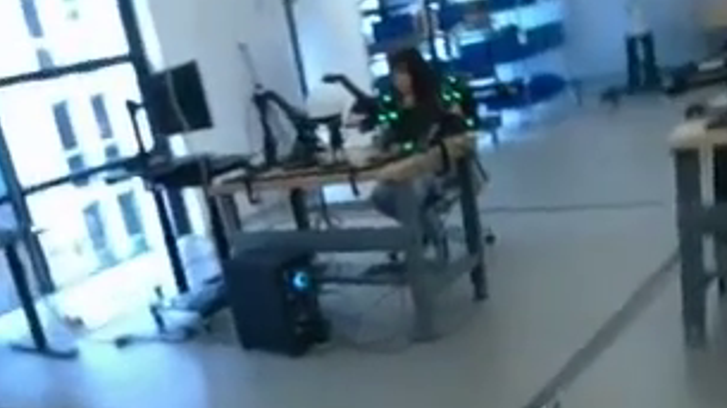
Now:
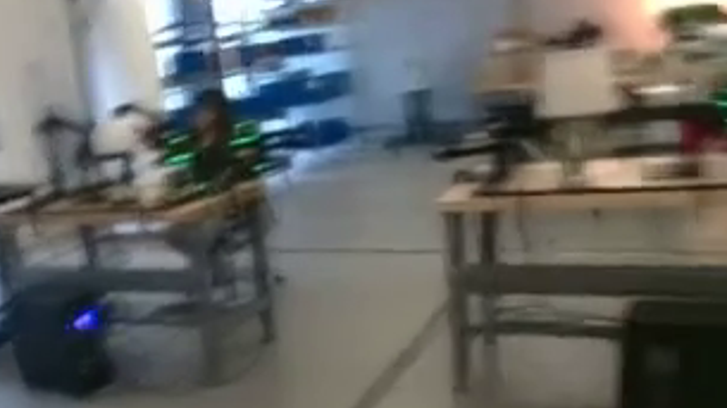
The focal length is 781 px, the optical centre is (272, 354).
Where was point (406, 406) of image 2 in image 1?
[630, 360]
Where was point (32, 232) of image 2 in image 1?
[247, 199]
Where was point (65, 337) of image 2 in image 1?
[280, 298]
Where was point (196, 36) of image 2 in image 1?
[402, 0]
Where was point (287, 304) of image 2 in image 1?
[498, 263]
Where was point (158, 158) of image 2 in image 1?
[366, 120]
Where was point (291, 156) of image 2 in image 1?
[501, 114]
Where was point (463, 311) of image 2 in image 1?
[696, 257]
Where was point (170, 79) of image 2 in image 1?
[376, 45]
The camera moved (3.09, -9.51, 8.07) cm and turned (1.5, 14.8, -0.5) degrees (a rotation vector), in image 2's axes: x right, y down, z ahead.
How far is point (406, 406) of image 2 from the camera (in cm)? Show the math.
Match in image 1: (630, 360)
Lens distortion: small
With the camera's turn undone = (630, 360) rotated by (-1.5, -14.8, 0.5) degrees = (407, 381)
Shift in y = 381 - 406 = -25 px
Pixels from centre = 381 - 354 = 27 px
Depth = (focal length · move down - pixels from centre · move ahead) / shift = (781 · (-9.51) - 27 · 8.07) / (-25) = (-7427.31 - 217.89) / (-25) = -7645.2 / (-25) = 305.8 cm
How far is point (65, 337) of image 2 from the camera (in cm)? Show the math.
Match in image 1: (280, 298)
Lens distortion: small
With the camera's turn undone = (280, 298) rotated by (-1.5, -14.8, 0.5) degrees = (75, 316)
Shift in y = 316 - 337 = -21 px
Pixels from centre = 316 - 354 = -38 px
Depth = (focal length · move down - pixels from centre · move ahead) / shift = (781 · (-9.51) - (-38) · 8.07) / (-21) = (-7427.31 - (-306.66)) / (-21) = -7120.65 / (-21) = 339.1 cm
